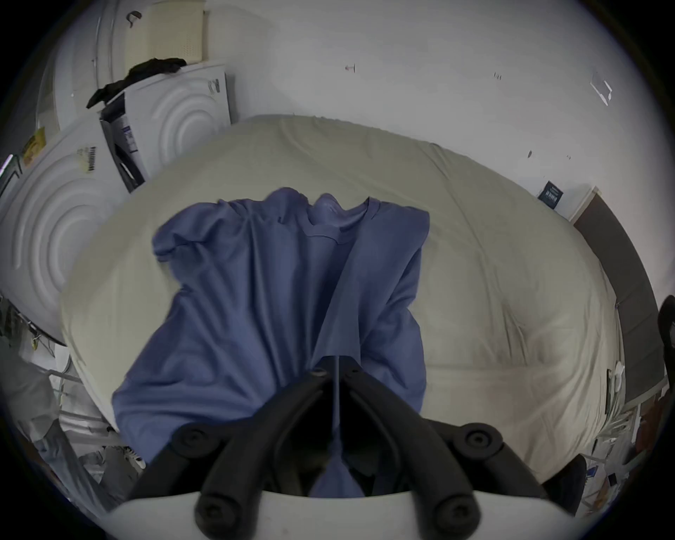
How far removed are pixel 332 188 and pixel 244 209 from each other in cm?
17.0

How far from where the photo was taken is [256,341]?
0.631ft

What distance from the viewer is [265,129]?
0.563 meters

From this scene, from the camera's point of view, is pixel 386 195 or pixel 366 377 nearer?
pixel 366 377

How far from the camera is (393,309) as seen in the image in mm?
209

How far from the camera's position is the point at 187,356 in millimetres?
172

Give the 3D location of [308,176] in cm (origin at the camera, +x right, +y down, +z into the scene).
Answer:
(-6.2, -19.8, 38.5)

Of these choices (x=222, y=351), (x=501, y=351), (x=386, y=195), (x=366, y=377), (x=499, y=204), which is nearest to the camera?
(x=366, y=377)

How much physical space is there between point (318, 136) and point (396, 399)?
0.676 metres

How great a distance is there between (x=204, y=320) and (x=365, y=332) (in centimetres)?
18.3

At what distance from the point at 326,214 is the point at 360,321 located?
165 mm

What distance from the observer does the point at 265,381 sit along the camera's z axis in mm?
174

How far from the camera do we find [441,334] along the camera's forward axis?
225mm

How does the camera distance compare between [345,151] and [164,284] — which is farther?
[345,151]

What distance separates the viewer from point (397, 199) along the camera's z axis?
372 millimetres

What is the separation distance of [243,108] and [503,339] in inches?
55.20

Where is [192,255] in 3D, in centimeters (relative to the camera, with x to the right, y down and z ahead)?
(-20.6, -2.2, 23.5)

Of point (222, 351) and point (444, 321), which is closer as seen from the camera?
point (222, 351)

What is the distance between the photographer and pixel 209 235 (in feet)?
0.825

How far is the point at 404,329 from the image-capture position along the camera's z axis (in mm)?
199

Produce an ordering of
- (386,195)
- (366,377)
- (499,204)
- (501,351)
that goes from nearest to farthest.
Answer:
(366,377)
(501,351)
(386,195)
(499,204)

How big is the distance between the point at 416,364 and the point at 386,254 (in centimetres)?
13.2

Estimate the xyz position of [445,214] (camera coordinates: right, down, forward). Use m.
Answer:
(0.225, -0.117, 0.368)
